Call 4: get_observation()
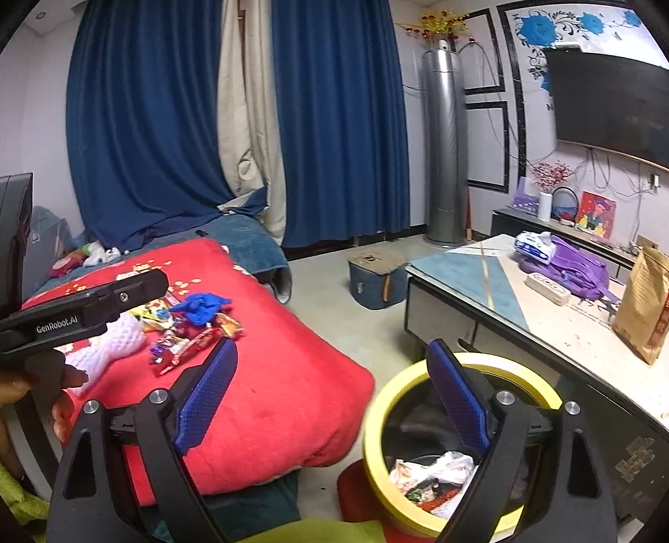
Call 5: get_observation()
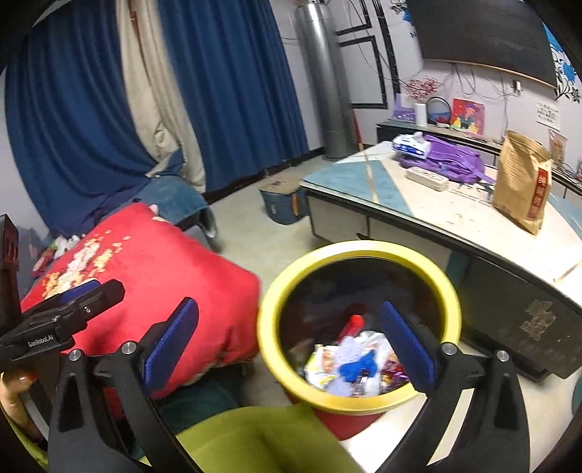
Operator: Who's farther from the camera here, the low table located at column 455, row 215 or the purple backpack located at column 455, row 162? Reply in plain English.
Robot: Looks like the purple backpack.
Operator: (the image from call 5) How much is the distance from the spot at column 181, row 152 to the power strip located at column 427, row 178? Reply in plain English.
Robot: Close to 161.0cm.
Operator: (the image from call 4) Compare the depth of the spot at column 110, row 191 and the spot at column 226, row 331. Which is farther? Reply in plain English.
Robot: The spot at column 110, row 191.
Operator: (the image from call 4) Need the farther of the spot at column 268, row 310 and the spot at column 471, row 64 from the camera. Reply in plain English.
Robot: The spot at column 471, row 64 lies farther out.
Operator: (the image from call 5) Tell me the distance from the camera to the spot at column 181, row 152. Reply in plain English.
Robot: 147.6cm from the camera.
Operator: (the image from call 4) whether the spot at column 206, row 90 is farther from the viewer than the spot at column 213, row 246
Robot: Yes.
